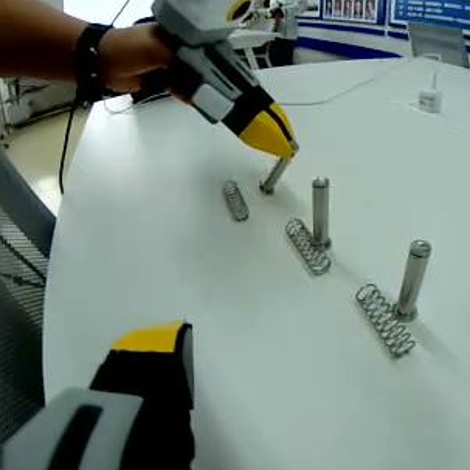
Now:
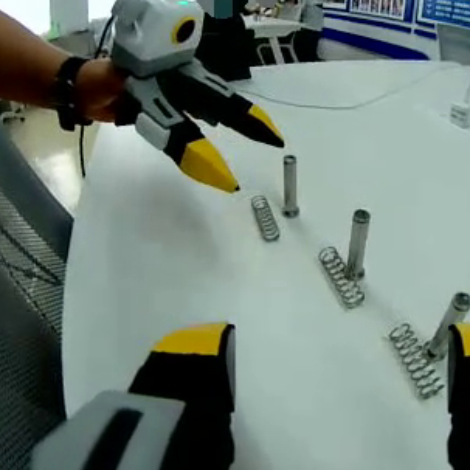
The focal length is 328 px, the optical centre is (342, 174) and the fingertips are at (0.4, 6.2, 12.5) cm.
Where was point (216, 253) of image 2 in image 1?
[190, 236]
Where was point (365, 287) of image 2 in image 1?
[331, 255]
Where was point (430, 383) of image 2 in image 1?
[401, 342]
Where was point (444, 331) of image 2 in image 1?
[408, 287]
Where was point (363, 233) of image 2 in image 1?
[325, 200]
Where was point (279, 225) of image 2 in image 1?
[249, 206]
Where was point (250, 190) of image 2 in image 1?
[223, 176]
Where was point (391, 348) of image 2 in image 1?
[359, 309]
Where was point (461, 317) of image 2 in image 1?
[423, 267]
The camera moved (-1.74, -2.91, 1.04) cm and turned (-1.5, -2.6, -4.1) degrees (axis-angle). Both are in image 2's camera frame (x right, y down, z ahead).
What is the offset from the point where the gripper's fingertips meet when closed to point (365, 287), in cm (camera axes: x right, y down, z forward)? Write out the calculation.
Same point in image 1: (331, 255)
Lens distortion: too large to triangulate
Depth by eye ~ 23.1 cm
Right of the camera ~ 1.7 cm
Down from the camera ~ 8.4 cm
From the fingertips = (right, down, depth) - fingertips = (1.7, 8.4, 23.1) - (0.4, 6.2, 12.5) = (1.3, 2.2, 10.6) cm
Between the fingers? no
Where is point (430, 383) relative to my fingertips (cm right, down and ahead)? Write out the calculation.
Same point in image 1: (401, 342)
Lens distortion: too large to triangulate
Depth by eye ~ 15.8 cm
Right of the camera ~ 5.1 cm
Down from the camera ~ 12.2 cm
From the fingertips = (right, down, depth) - fingertips = (5.1, 12.2, 15.8) - (0.4, 6.2, 12.5) = (4.7, 6.0, 3.3) cm
Between the fingers? no
